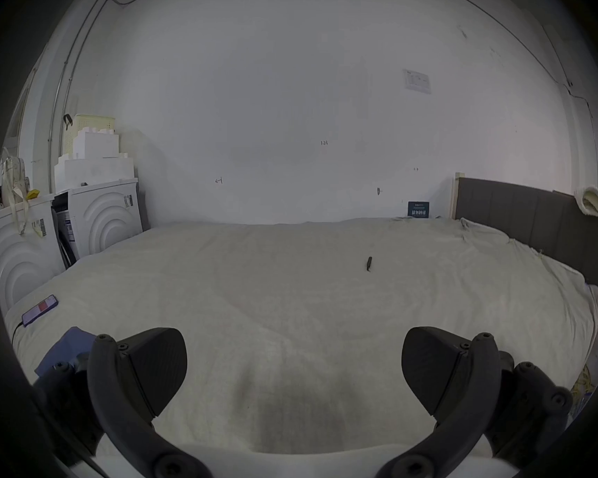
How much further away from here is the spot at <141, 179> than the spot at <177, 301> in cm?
71.1
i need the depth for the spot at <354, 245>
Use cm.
73.1
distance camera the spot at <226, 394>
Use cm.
20.3
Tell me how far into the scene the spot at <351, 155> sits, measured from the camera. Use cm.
107.0
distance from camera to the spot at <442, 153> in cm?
103.6
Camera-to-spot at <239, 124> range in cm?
101.0
